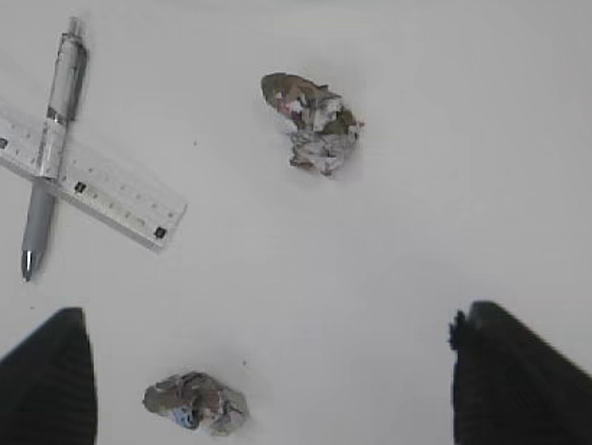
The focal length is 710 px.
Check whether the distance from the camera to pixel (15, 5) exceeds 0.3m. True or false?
True
